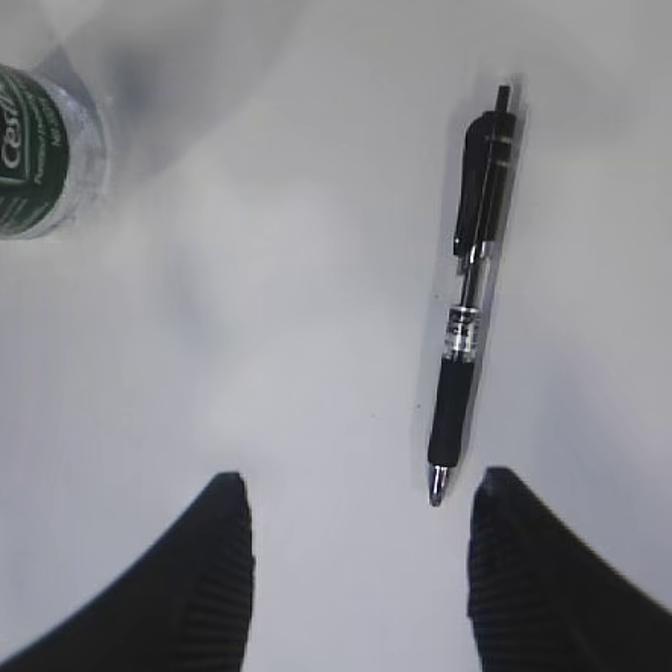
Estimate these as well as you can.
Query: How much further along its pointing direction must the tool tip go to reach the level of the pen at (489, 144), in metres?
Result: 0.152 metres.
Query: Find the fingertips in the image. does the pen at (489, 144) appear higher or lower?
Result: Higher.
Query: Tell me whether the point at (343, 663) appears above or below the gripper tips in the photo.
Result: Below.
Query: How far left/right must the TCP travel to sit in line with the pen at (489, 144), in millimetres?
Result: 48 millimetres right.
